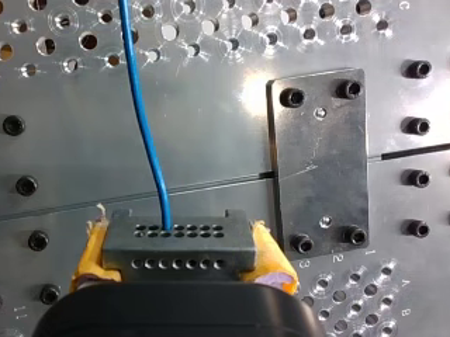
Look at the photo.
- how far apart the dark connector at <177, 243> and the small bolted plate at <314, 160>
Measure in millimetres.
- 140 millimetres
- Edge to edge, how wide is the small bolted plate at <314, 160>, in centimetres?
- 5.1 centimetres
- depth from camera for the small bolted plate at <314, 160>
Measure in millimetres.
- 228 millimetres
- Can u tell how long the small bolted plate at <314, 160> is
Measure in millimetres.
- 99 millimetres
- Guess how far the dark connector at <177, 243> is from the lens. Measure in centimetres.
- 11.2 centimetres
